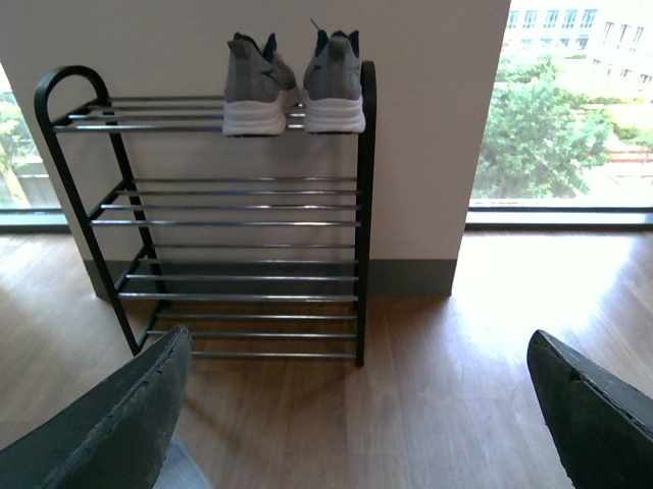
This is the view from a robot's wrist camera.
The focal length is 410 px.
**depth from camera for pixel (307, 100)
I need it in centimeters.**
approx. 53.7 cm

**Need to know if pixel (86, 378) is further from the camera than pixel (94, 77). Write 1 for yes and 0 for no.**
1

**Looking at this photo, what's the depth of pixel (62, 311)? I need it in centimeters.**
approx. 95.7 cm

